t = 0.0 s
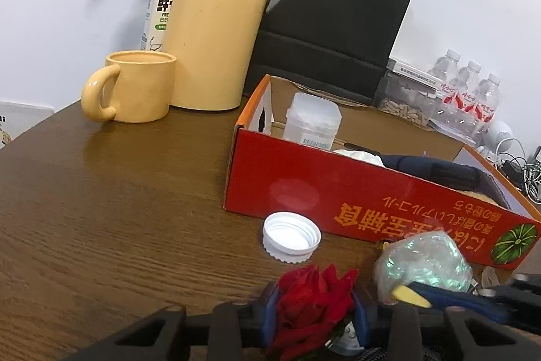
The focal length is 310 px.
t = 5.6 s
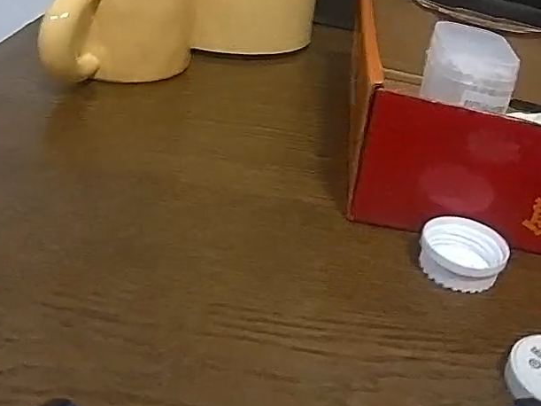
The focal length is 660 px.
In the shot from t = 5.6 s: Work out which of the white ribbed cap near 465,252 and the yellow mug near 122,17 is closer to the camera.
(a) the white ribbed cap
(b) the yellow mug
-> (a) the white ribbed cap
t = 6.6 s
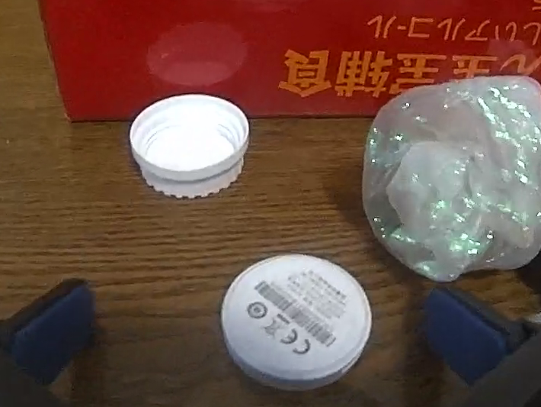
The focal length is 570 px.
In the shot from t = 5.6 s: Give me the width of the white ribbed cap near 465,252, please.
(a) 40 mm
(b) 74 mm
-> (a) 40 mm
